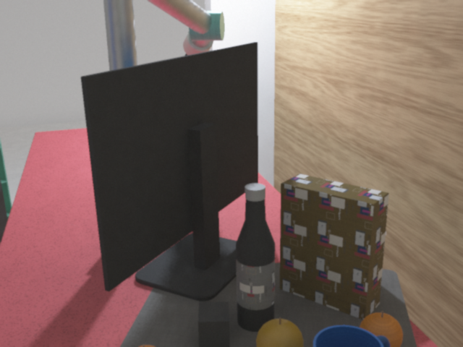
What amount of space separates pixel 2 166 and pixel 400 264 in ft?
5.86

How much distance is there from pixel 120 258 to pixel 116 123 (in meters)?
0.21

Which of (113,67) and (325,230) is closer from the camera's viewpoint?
(325,230)

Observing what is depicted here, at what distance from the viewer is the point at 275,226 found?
1173mm

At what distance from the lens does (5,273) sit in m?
1.00

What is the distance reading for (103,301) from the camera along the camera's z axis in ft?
2.95

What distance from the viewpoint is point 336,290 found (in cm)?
84.9

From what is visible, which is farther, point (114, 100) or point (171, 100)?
point (171, 100)

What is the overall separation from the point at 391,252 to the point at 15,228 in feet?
3.29

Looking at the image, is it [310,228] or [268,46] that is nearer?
[310,228]

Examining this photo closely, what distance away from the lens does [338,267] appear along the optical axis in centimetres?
83.4

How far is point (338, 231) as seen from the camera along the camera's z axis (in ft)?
2.68

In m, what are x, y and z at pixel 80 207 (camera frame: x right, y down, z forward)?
(-0.378, 0.086, 1.300)

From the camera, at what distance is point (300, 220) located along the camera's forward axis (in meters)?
0.85

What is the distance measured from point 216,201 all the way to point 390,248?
2.374ft

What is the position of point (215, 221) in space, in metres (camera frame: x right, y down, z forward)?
(-0.031, 0.091, 0.978)

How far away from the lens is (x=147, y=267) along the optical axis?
98.6 centimetres
